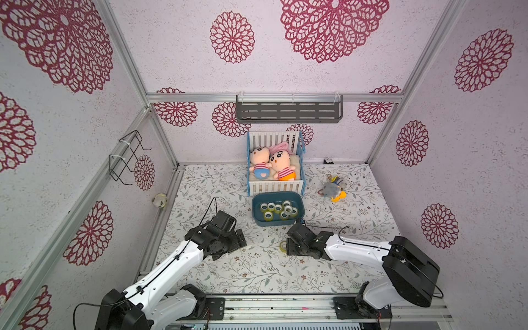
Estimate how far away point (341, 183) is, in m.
1.09
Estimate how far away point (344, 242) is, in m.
0.57
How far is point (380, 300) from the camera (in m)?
0.59
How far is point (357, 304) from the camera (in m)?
0.68
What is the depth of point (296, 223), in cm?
72.3
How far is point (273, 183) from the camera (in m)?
1.03
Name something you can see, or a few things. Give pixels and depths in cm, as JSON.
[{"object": "plush doll blue shorts", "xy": [260, 158], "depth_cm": 108.2}, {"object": "plush doll orange shorts", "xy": [280, 162], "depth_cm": 104.2}, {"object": "small yellow white plush ball", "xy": [160, 199], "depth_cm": 104.7}]
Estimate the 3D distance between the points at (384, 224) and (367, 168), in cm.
37.4
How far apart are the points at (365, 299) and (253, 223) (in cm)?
52.8
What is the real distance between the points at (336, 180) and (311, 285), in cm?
55.3
